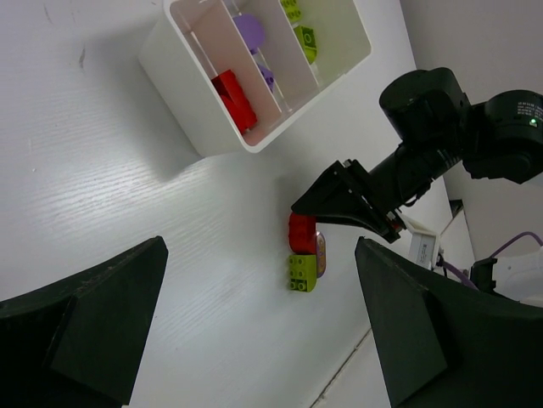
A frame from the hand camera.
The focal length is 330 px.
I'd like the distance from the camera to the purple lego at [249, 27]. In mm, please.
Approx. 386 mm.
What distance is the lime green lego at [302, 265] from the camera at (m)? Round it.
Approx. 0.43 m.
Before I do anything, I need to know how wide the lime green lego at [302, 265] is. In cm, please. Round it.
Approx. 4 cm.
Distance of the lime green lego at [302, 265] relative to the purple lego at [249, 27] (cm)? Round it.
Approx. 30 cm.
